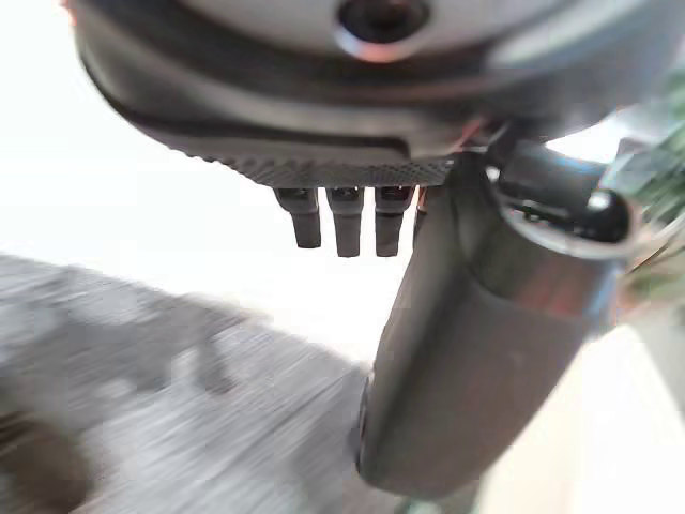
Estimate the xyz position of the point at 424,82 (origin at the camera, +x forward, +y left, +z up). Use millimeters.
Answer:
(49, -10, 27)

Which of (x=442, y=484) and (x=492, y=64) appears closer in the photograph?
(x=492, y=64)

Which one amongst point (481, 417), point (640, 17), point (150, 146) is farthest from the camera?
point (150, 146)

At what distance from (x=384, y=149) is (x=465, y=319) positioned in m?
0.034

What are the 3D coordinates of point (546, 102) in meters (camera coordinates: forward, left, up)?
(0.049, -0.028, 0.025)

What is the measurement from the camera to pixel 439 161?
0.065m

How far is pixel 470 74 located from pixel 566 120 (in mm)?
18

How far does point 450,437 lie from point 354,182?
2.55 inches

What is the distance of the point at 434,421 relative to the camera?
0.229ft

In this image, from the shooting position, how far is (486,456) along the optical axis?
73mm

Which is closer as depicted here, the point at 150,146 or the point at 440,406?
the point at 440,406

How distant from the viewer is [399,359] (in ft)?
0.224

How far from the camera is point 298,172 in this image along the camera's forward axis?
78mm

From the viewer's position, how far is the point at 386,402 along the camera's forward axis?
0.248 ft

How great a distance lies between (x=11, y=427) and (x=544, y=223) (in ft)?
1.528

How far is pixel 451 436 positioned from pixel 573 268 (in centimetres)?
4.6

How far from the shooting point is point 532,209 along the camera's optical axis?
52 mm

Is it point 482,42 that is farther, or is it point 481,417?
point 481,417

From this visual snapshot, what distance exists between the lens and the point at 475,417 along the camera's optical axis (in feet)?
0.217

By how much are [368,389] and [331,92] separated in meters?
0.073

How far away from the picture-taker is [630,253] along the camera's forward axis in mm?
47

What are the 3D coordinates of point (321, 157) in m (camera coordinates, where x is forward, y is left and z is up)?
(0.068, 0.007, 0.023)

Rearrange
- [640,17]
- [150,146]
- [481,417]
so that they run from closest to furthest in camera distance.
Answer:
[640,17] → [481,417] → [150,146]
